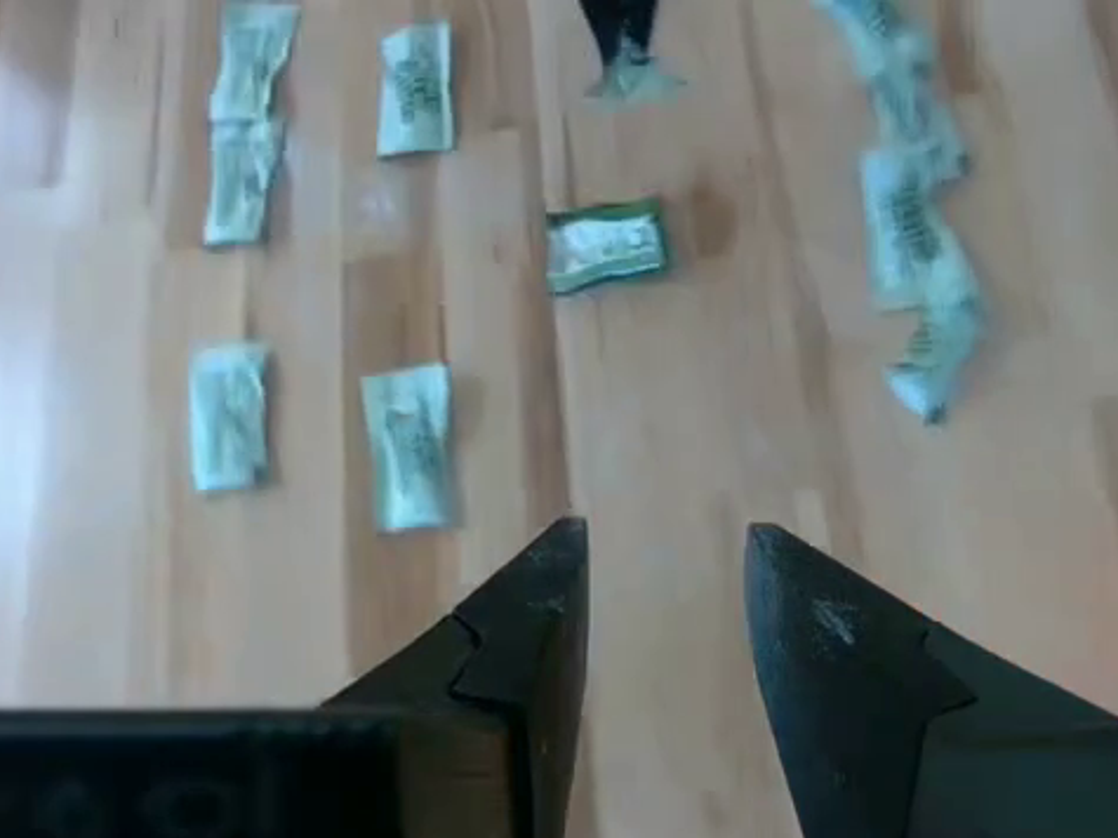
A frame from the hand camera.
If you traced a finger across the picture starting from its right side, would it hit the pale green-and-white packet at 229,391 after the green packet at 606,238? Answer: yes
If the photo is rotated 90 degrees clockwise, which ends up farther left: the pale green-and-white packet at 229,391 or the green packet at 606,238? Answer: the pale green-and-white packet
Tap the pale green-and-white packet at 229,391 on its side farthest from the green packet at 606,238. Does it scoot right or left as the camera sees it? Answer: right
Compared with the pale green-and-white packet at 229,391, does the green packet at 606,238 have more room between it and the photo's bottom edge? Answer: yes
